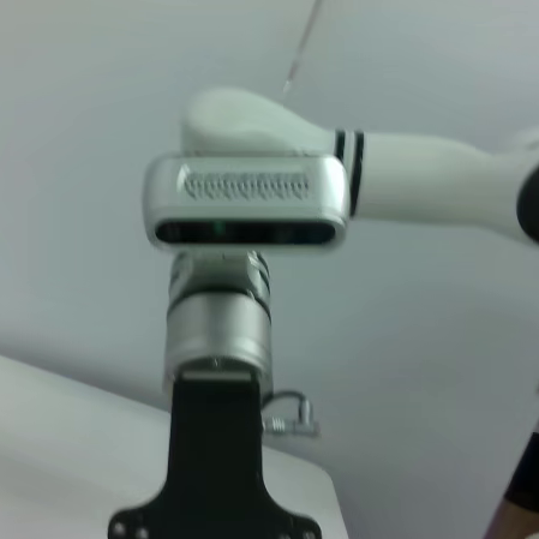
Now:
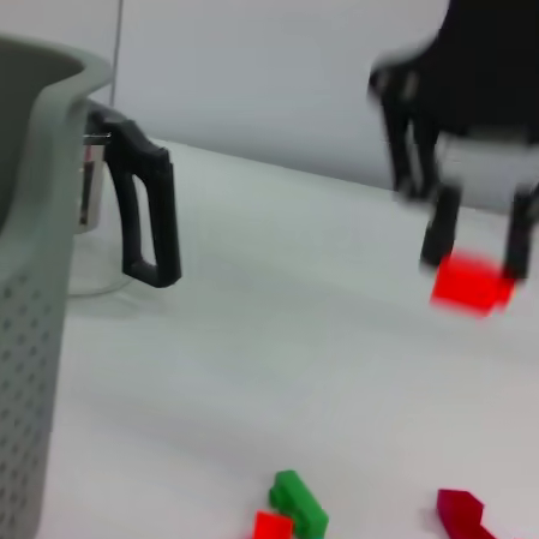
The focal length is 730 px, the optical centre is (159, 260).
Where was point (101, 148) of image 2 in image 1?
out of view
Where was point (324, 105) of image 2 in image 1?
[81, 312]
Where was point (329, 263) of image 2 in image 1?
[61, 493]
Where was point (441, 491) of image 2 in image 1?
out of view
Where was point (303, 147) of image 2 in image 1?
[58, 348]
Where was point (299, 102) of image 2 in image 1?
[58, 307]
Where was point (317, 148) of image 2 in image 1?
[71, 350]
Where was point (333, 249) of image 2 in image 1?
[68, 474]
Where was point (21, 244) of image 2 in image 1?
out of view
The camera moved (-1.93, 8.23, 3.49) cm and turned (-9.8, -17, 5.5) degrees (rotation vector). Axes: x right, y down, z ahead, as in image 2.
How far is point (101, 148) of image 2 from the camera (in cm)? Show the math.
In image 1: out of view, so can't triangulate
Estimated depth: about 45.7 cm
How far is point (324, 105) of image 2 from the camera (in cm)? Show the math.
In image 1: (81, 312)
Lens distortion: small
Without the rotation = (81, 312) rotated by (9.8, 17, -5.5) degrees = (299, 183)
Disparity in y = 183 - 105 = 78 px
Pixels from centre = 183 - 260 = -77 px
Depth = (focal length * move down - pixels from centre * move ahead) / disparity = (730 * 8.23 - (-77) * 3.49) / 78 = (6007.9 - (-268.73)) / 78 = 6276.63 / 78 = 80.5 cm
